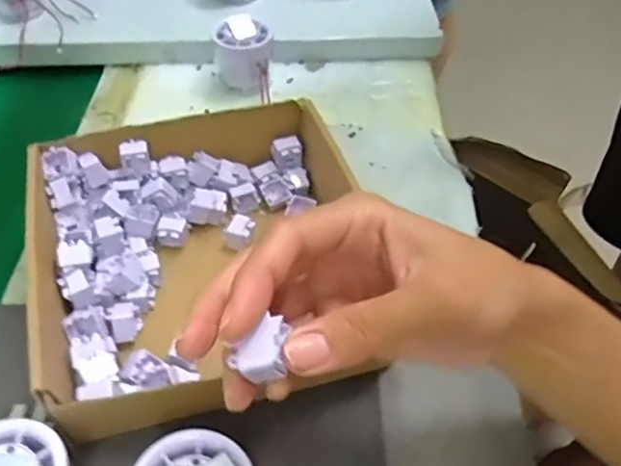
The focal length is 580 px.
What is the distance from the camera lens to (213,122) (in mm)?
437

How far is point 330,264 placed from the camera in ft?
0.777

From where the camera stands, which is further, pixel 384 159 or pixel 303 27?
pixel 303 27

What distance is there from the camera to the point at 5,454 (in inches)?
10.63

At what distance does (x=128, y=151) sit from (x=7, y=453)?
0.707 feet

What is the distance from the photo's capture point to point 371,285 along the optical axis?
0.241m

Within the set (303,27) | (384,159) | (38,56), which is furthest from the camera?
(303,27)

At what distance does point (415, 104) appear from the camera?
55.2 cm

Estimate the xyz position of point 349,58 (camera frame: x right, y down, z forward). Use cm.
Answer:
(4.1, -18.2, 60.6)

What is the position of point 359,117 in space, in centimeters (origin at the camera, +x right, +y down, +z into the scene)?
(4.5, -10.6, 53.7)

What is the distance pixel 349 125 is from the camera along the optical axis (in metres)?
0.531

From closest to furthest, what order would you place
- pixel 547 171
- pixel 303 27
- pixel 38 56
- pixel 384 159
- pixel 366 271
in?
pixel 366 271
pixel 384 159
pixel 38 56
pixel 303 27
pixel 547 171

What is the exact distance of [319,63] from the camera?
602 mm

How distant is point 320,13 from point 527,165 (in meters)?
0.399

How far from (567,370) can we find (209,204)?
10.31 inches

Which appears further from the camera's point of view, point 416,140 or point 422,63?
point 422,63

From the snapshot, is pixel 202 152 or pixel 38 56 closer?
pixel 202 152

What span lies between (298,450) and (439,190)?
0.795 ft

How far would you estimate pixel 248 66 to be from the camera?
55.3 cm

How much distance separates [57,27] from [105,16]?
5.0cm

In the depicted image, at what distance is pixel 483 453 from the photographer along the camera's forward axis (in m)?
0.334

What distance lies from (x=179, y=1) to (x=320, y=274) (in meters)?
0.504

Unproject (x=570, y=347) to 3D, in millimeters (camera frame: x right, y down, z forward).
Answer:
(117, 52, 265)
